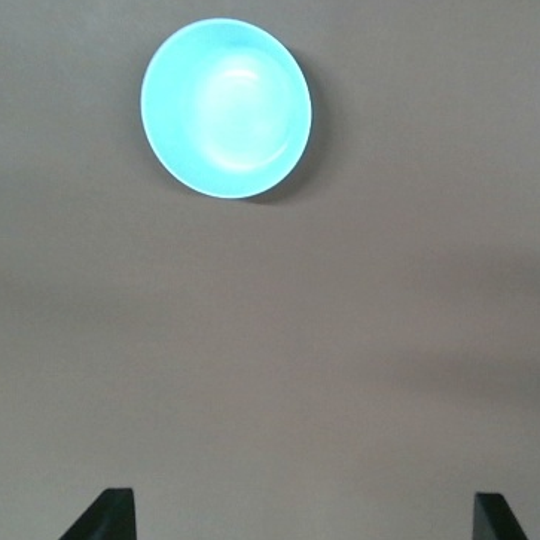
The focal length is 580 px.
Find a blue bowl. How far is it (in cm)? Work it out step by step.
Position in the image: (226, 98)
Endpoints: (225, 20), (225, 197)
Span in pixels = 197 - 20 = 177 px
Real span: about 12.1 cm
Distance = focal length * real span / span in pixels = 580 * 12.1 / 177 = 39.6 cm
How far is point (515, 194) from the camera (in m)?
0.446
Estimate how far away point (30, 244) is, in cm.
47.6
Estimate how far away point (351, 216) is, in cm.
45.7
